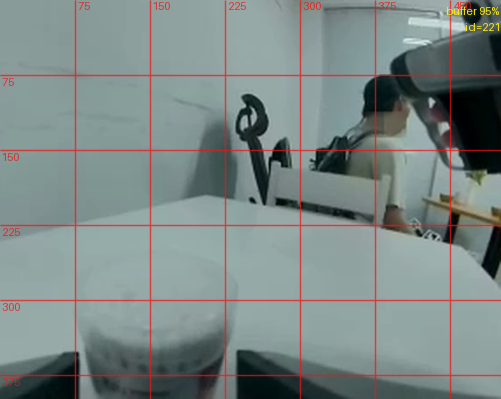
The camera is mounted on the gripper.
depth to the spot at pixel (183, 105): 100.5 cm
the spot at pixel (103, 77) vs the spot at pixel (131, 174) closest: the spot at pixel (103, 77)
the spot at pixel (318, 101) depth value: 267.9 cm
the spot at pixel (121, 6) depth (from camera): 63.8 cm
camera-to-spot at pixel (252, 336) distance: 18.4 cm
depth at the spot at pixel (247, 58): 154.8 cm
